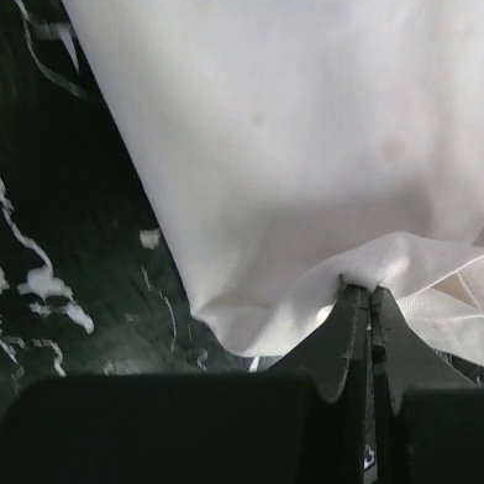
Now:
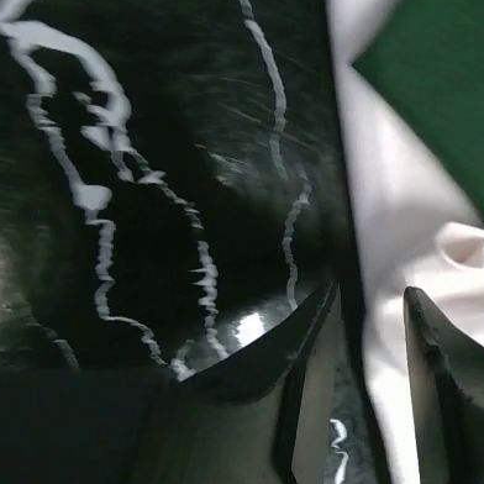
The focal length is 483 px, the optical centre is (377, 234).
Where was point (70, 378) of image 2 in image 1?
on the gripper
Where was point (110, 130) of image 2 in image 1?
out of view
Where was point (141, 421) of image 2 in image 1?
on the gripper
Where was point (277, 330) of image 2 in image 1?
on the gripper
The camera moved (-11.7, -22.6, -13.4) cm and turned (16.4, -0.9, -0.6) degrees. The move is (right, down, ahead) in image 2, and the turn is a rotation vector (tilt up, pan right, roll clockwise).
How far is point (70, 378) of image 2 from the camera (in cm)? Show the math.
Same point in image 1: it moves with the camera, so can't triangulate
Estimated depth: about 3.3 cm
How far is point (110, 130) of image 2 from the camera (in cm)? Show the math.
Same point in image 1: out of view, so can't triangulate
Estimated depth: about 12.1 cm
